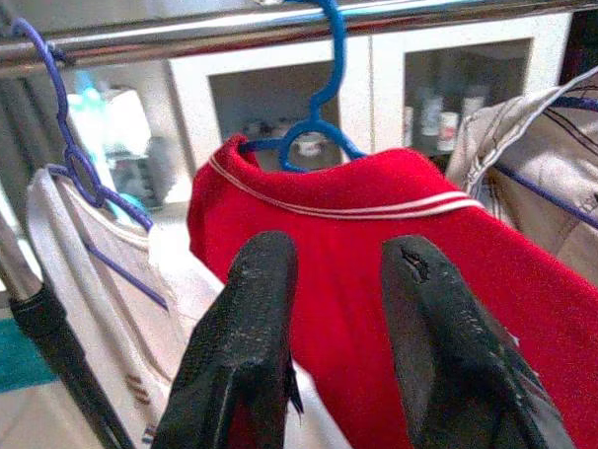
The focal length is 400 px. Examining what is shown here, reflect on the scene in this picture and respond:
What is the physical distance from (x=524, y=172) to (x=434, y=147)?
0.598 meters

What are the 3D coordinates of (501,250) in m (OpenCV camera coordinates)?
(0.074, 0.010, 0.144)

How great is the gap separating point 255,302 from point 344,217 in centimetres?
13.2

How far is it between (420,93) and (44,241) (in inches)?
29.75

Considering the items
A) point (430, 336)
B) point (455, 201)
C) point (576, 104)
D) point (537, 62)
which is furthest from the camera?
point (537, 62)

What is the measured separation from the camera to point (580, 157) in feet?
0.818

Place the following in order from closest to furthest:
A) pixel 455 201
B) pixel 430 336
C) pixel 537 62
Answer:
pixel 430 336, pixel 455 201, pixel 537 62

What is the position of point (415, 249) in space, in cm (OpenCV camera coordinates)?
(2.5, 0.5, 8.6)

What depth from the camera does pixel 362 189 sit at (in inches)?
7.12

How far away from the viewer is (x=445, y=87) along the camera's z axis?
844mm

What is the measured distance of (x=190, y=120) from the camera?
0.704 meters

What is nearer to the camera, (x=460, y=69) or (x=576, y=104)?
(x=576, y=104)

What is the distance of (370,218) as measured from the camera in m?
0.183

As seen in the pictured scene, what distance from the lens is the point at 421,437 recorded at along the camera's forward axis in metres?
0.068

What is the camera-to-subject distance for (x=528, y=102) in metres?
0.240

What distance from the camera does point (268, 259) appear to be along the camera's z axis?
8.0 centimetres

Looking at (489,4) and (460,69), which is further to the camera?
(460,69)

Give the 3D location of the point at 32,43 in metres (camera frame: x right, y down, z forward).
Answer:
(-0.136, -0.092, 0.203)

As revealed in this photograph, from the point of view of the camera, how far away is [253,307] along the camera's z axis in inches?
2.61

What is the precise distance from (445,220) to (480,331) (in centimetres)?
10.3

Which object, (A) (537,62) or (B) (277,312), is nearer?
(B) (277,312)

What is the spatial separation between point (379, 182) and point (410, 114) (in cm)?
71.6

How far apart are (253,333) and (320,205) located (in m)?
0.146
